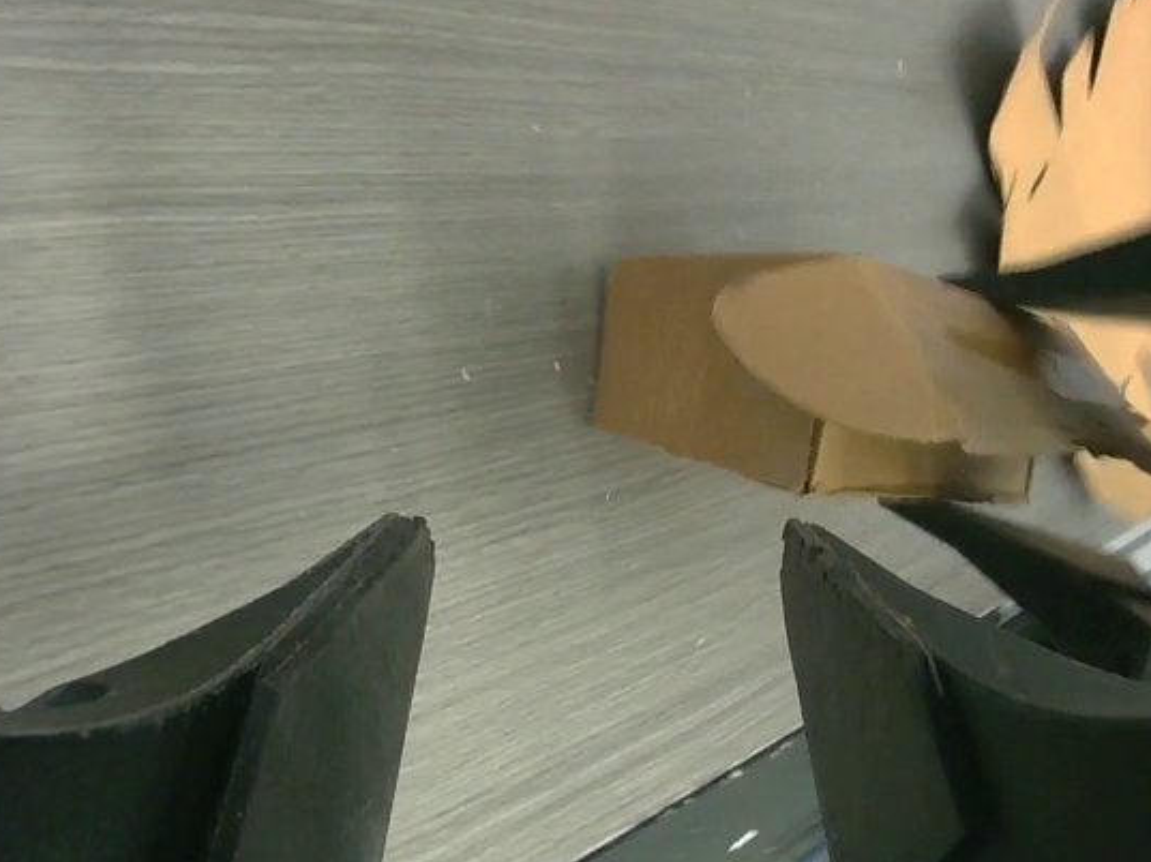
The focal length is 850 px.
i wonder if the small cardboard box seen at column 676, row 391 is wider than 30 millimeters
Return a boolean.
True
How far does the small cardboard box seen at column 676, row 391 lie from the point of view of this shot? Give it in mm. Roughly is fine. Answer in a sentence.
From where the picture was taken, the small cardboard box seen at column 676, row 391 is about 254 millimeters away.
